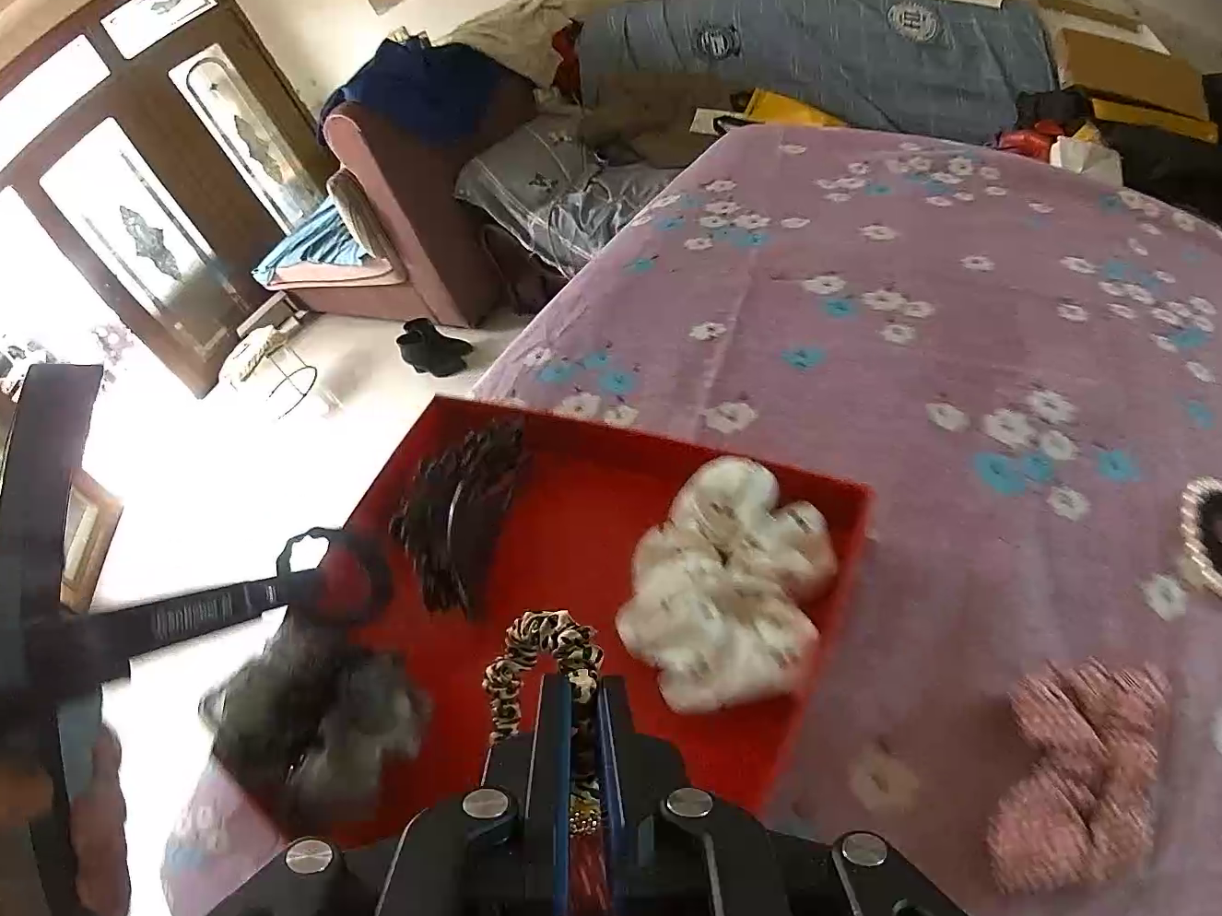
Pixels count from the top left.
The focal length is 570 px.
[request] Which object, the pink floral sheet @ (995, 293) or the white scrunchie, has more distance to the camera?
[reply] pink floral sheet
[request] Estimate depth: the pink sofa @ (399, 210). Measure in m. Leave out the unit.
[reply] 1.409
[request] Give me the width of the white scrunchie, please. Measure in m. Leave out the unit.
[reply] 0.070
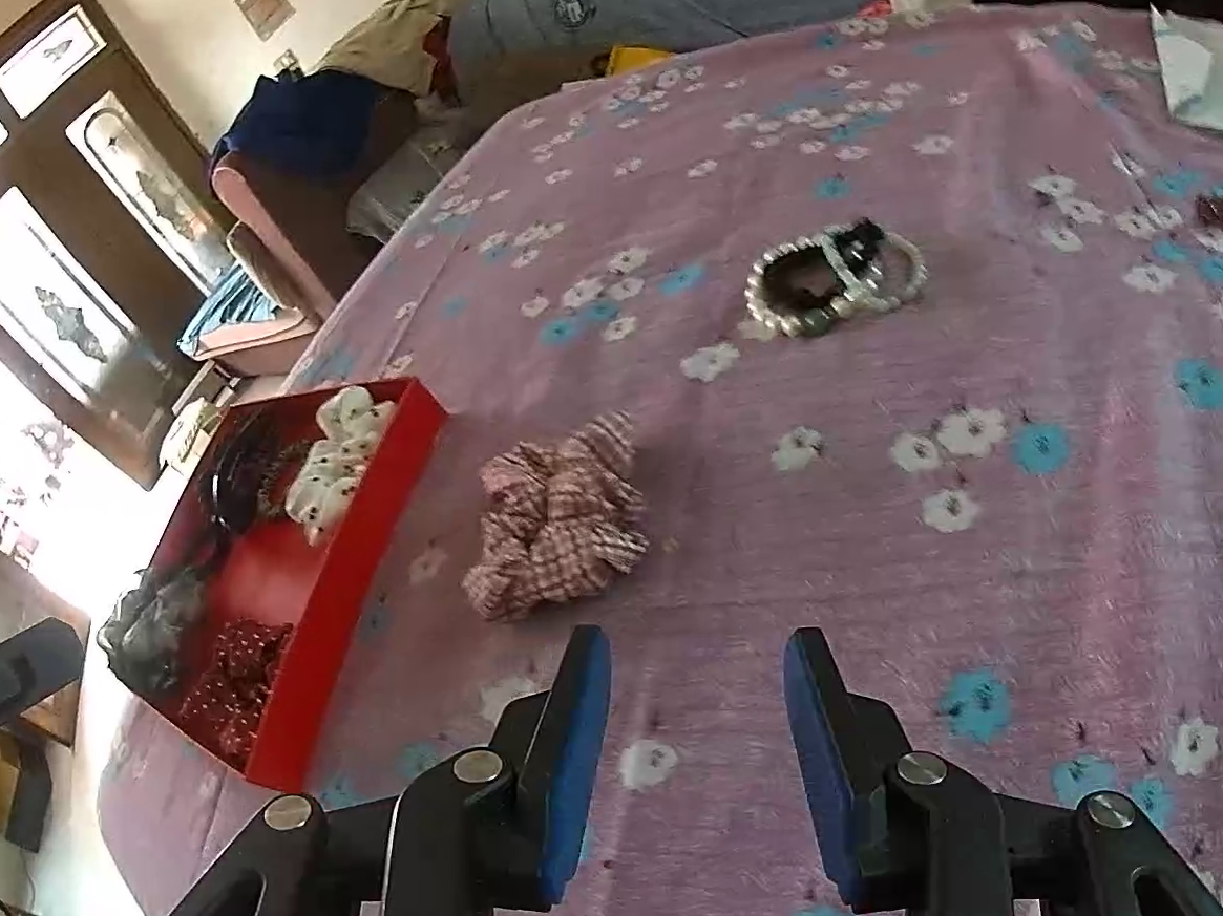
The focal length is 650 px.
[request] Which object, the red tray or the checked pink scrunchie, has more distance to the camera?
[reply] red tray
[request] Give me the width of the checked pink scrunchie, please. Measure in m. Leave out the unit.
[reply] 0.068
